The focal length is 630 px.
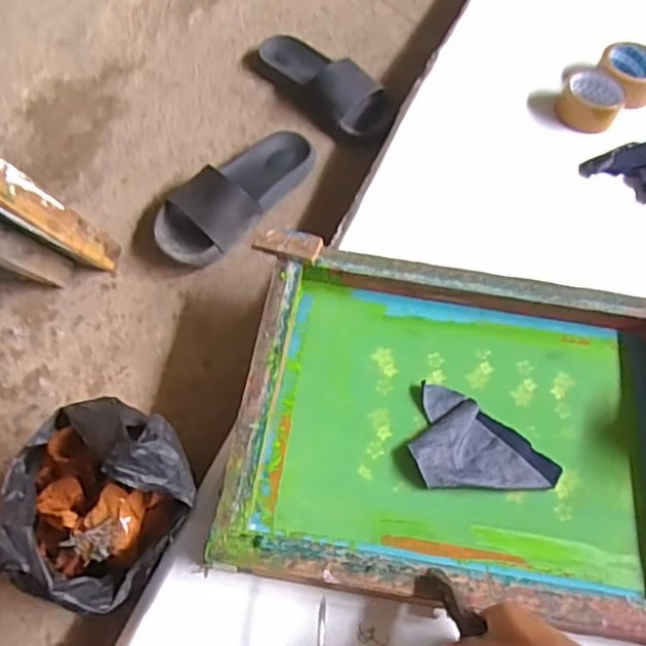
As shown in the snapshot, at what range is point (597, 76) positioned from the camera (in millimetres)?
871

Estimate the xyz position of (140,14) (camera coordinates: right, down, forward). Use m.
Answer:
(-0.311, -0.526, 1.073)

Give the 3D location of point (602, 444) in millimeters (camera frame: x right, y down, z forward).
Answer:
(290, 126, 652)

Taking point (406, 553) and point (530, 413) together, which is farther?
point (530, 413)

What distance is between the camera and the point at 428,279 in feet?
2.328

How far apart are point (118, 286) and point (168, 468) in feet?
1.151

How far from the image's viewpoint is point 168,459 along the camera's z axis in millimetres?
539

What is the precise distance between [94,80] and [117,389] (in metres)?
0.540

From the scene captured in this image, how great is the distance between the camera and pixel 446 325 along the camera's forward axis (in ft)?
2.360

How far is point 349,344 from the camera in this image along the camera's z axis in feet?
2.305

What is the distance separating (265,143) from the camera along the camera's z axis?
2.955 feet

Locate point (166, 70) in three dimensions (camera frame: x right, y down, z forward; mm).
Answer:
(-252, -407, 1013)

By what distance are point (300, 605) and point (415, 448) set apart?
0.182 meters

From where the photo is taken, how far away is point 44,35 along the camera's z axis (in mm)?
1037

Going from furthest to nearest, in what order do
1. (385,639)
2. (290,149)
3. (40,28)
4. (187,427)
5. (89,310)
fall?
(40,28)
(290,149)
(89,310)
(187,427)
(385,639)

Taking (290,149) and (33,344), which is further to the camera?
(290,149)

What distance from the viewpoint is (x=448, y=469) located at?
62.0 cm

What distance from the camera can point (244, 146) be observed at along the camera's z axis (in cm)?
93.6

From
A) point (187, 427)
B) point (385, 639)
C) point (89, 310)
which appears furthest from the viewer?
point (89, 310)

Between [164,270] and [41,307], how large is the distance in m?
0.158

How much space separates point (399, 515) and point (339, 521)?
5.8 centimetres

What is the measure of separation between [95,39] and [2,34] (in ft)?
0.503
